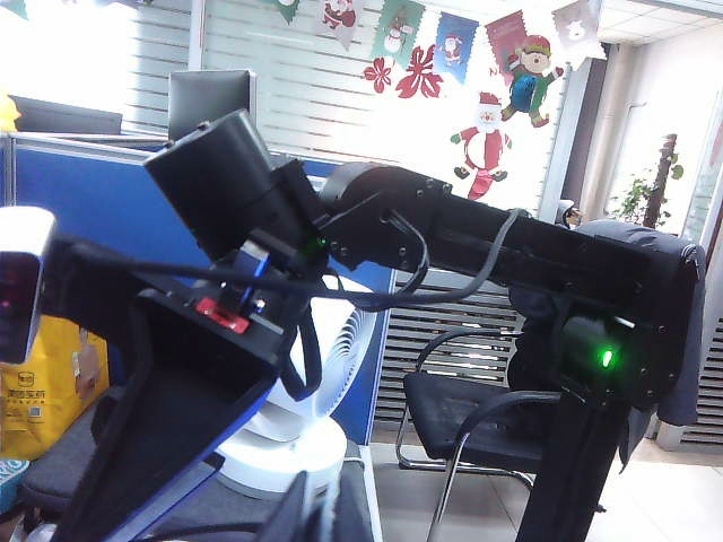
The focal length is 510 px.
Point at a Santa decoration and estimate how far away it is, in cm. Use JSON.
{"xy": [482, 138], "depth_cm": 197.9}
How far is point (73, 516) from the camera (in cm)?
16.5
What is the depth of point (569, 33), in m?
1.930
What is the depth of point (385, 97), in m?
1.924
